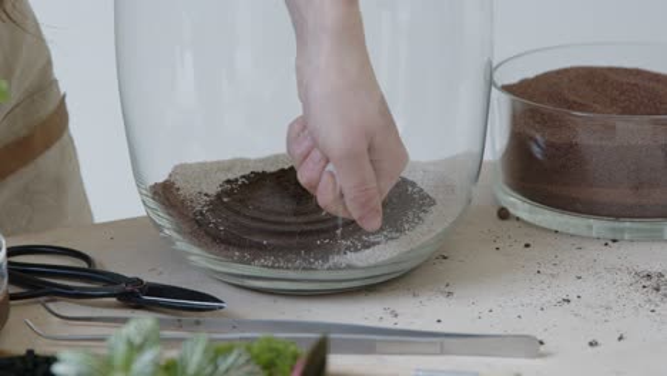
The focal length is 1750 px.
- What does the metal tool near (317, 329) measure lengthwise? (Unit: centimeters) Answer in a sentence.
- That's around 28.9 cm.
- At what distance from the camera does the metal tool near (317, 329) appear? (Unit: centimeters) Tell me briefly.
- Depth: 100.2 cm.
